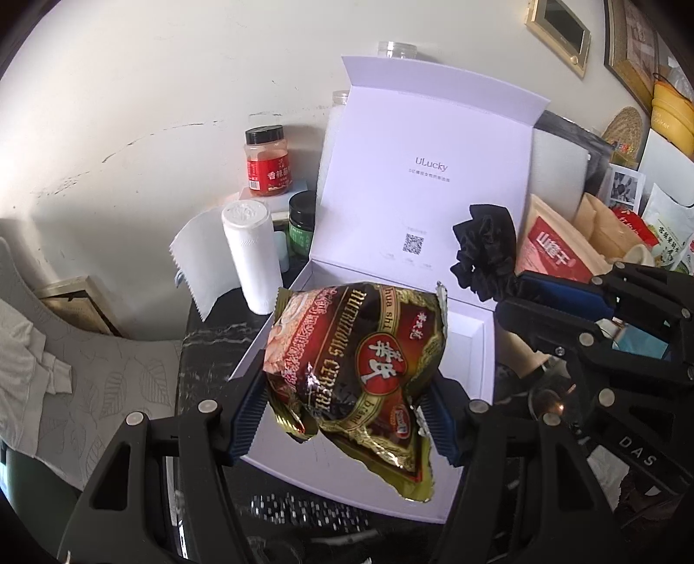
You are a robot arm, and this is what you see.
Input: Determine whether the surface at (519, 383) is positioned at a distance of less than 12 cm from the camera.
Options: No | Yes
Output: No
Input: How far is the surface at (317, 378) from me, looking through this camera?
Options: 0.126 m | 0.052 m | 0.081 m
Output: 0.081 m
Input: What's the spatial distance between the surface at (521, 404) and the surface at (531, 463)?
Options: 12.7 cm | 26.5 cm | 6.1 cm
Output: 26.5 cm
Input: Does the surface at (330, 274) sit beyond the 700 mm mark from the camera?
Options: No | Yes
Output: No
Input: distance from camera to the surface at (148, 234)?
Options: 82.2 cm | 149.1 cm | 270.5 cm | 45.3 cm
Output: 45.3 cm
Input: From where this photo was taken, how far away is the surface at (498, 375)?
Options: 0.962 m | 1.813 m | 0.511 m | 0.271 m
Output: 0.271 m
